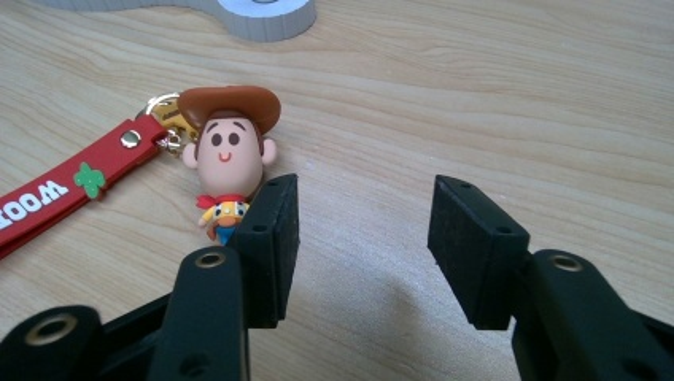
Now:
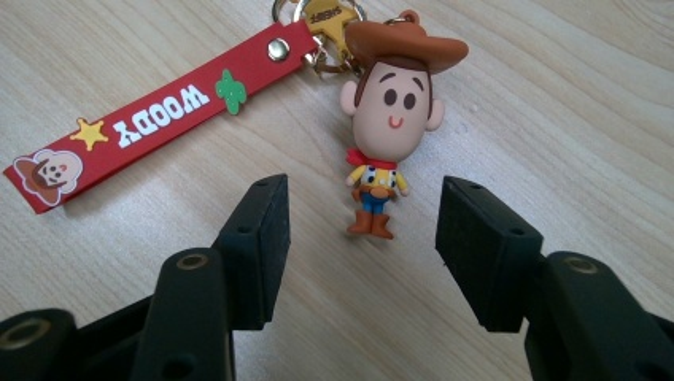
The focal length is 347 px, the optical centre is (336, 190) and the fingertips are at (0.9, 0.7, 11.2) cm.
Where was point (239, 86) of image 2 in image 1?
[97, 174]
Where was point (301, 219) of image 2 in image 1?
[164, 276]
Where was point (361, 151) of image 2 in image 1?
[209, 195]
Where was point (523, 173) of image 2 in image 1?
[373, 184]
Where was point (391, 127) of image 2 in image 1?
[222, 161]
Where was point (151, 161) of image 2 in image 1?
[10, 260]
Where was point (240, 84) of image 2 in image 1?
[98, 172]
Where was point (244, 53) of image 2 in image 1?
[98, 148]
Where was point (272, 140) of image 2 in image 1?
[135, 214]
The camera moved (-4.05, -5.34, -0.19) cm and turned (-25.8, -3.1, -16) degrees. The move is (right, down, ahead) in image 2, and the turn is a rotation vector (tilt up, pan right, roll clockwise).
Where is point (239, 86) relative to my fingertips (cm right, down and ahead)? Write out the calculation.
Same point in image 1: (97, 174)
Lens distortion: small
Corrected for the turn = (97, 174) rotated by (25.8, 3.1, 16) degrees = (123, -70)
Parallax in y = -70 - 86 = -156 px
Pixels from centre = -70 - 190 = -260 px
Depth = (focal length · move down - pixels from centre · move ahead) / parallax = (347 · (-5.34) - (-260) · (-0.19)) / (-156) = (-1852.98 - 49.4) / (-156) = -1902.38 / (-156) = 12.2 cm
Right of the camera = (x - centre x) · depth / focal length = (239 - 336) · 12.2 / 347 = -3.4 cm
Down from the camera = (y - centre y) · depth / focal length = (86 - 190) · 12.2 / 347 = -3.7 cm
From the fingertips = (right, down, depth) - fingertips = (-3.4, -3.7, 12.2) - (0.9, 0.7, 11.2) = (-4.3, -4.4, 1.0) cm
Is that point where the fingertips would close? no
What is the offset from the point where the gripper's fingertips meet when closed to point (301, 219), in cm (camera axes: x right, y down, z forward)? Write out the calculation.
Same point in image 1: (164, 276)
Lens distortion: small
Corrected for the turn = (164, 276) rotated by (25.8, 3.1, 16) degrees = (189, 70)
Parallax in y = 70 - 219 = -149 px
Pixels from centre = 70 - 190 = -120 px
Depth = (focal length · move down - pixels from centre · move ahead) / parallax = (347 · (-5.34) - (-120) · (-0.19)) / (-149) = (-1852.98 - 22.8) / (-149) = -1875.78 / (-149) = 12.6 cm
Right of the camera = (x - centre x) · depth / focal length = (301 - 336) · 12.6 / 347 = -1.3 cm
Down from the camera = (y - centre y) · depth / focal length = (219 - 190) · 12.6 / 347 = 1.1 cm
From the fingertips = (right, down, depth) - fingertips = (-1.3, 1.1, 12.6) - (0.9, 0.7, 11.2) = (-2.2, 0.4, 1.4) cm
Is that point where the fingertips would close? maybe
